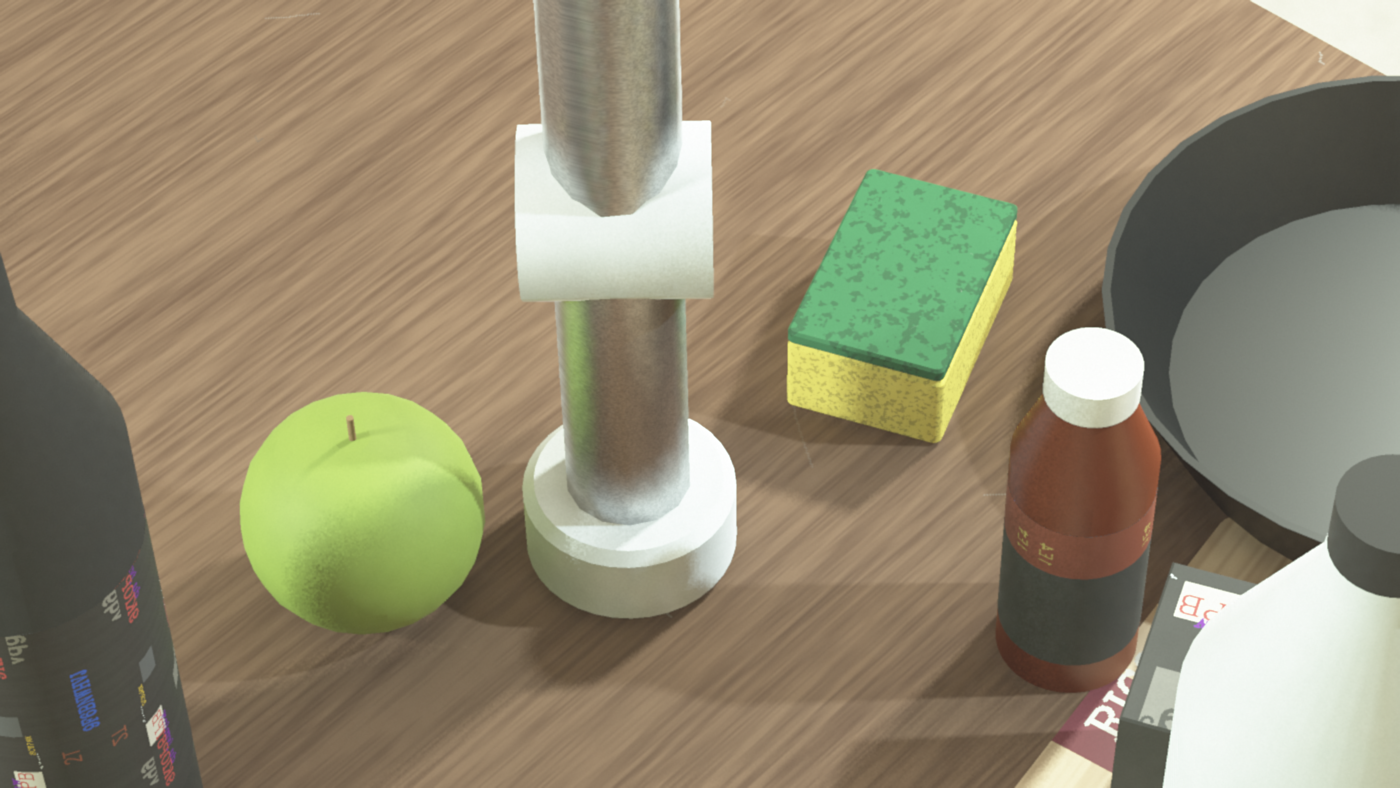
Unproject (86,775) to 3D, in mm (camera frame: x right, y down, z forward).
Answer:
(-184, 114, 1015)

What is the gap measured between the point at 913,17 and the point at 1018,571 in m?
0.332

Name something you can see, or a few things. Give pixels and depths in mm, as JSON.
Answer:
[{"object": "bottle", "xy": [1078, 518], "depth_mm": 1062}]

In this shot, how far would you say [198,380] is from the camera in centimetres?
123.0

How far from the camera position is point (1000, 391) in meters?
1.220

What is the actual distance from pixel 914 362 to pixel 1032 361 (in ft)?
0.230

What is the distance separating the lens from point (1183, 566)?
105.3 cm

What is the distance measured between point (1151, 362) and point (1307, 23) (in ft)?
5.321

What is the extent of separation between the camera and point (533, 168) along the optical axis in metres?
1.031

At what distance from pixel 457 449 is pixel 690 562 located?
0.087 metres

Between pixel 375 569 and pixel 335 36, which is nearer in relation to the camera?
pixel 375 569

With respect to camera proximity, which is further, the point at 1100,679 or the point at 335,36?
the point at 335,36

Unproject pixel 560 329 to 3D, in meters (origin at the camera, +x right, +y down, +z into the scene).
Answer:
(-0.045, -0.021, 1.083)

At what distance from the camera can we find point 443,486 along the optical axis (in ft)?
3.644

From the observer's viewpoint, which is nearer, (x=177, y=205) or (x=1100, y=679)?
(x=1100, y=679)

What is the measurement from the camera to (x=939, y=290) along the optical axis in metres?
1.200

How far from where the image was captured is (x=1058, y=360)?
1.045 m

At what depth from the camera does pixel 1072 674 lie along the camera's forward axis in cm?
112.1
